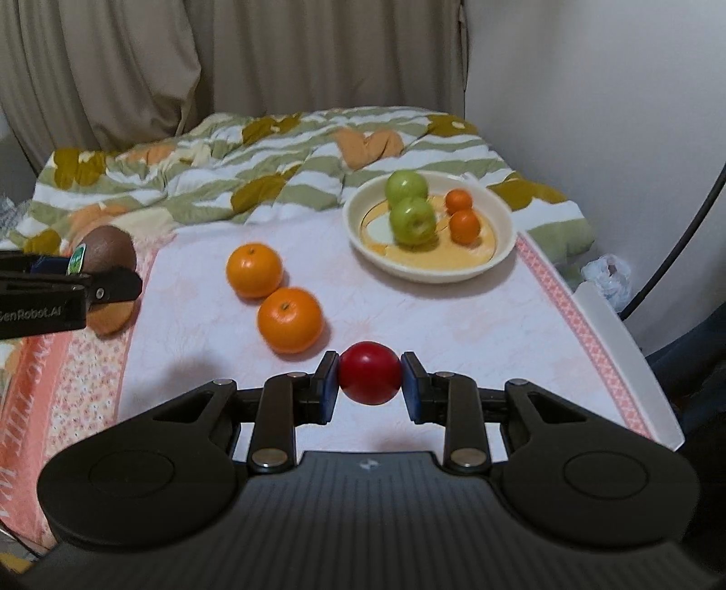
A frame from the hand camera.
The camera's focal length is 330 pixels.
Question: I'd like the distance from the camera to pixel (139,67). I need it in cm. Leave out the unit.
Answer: 92.0

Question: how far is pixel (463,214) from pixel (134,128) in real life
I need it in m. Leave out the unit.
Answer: 1.436

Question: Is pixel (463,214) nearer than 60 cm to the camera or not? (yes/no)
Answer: Yes

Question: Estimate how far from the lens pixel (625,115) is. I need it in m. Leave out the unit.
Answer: 0.567

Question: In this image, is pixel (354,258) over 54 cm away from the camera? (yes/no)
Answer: No

